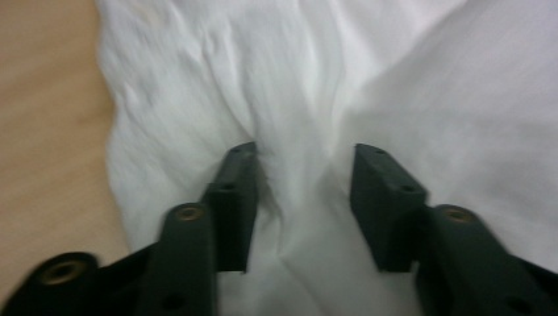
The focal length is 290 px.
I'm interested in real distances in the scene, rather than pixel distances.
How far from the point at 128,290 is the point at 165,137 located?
0.075 metres

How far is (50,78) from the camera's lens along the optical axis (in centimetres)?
16.1

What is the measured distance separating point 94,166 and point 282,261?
0.104 metres

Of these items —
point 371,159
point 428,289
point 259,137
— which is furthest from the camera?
point 259,137

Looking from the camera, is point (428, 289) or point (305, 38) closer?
point (428, 289)

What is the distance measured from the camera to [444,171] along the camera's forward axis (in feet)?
0.389

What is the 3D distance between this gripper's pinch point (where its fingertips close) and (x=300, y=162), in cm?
0.4

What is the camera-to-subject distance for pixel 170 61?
14.9cm

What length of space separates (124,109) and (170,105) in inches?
0.83

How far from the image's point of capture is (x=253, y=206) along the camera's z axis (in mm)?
96

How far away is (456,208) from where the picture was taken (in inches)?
2.85

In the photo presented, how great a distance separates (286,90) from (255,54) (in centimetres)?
2.8

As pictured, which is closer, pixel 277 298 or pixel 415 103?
pixel 277 298

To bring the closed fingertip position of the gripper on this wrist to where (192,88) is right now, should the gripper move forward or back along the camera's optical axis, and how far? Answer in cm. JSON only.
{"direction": "forward", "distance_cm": 2.9}

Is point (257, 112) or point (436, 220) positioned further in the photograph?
point (257, 112)

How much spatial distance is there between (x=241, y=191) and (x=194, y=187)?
40 millimetres

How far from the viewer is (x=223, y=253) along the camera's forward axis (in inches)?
3.15

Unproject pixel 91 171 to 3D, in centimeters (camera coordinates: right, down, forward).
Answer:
(-9.0, 0.6, 13.6)

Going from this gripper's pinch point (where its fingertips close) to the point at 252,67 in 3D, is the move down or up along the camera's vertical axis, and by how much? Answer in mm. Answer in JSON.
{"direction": "up", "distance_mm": 45}

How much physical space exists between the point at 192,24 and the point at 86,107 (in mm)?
73

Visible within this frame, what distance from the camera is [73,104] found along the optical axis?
15.3cm

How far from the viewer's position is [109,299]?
0.060 meters

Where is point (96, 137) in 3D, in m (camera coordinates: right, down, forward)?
(-0.093, -0.011, 0.145)

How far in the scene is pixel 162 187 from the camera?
112 mm

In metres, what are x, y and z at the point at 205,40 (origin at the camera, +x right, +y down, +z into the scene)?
(-0.039, -0.063, 0.151)

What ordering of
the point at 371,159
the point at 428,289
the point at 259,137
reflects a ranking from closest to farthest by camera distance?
the point at 428,289 < the point at 371,159 < the point at 259,137

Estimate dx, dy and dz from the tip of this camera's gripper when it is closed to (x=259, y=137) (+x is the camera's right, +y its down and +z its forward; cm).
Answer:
(-1.8, -1.0, 0.7)
